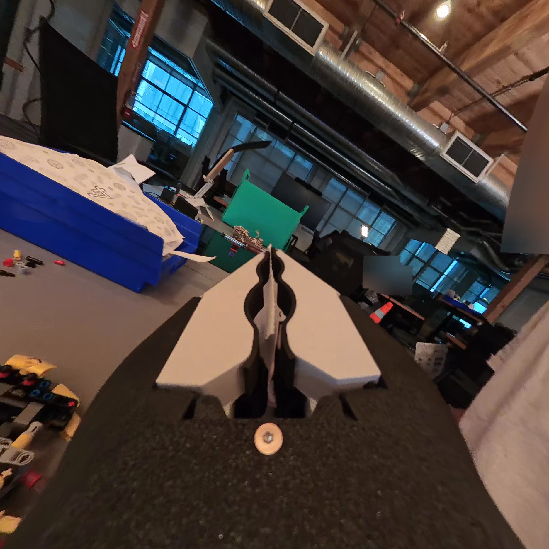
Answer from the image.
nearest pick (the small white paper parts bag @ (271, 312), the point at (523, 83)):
the small white paper parts bag @ (271, 312)
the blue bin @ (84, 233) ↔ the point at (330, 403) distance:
15.6 in
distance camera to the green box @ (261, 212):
51.1 in
